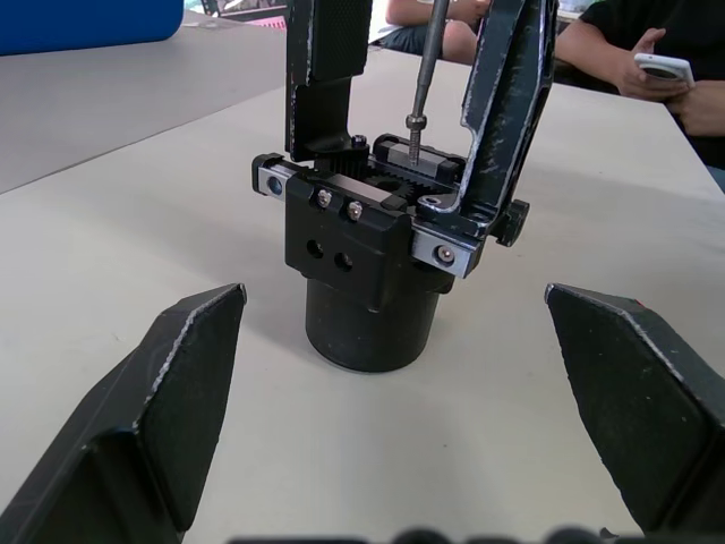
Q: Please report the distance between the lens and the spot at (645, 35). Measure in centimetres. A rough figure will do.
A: 81
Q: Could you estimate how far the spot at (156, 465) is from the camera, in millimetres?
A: 61
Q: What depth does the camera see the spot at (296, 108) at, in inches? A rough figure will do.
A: 5
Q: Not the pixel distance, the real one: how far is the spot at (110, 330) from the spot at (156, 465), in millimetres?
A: 112
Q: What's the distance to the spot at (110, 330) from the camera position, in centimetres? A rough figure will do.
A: 16
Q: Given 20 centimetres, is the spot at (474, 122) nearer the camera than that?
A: yes
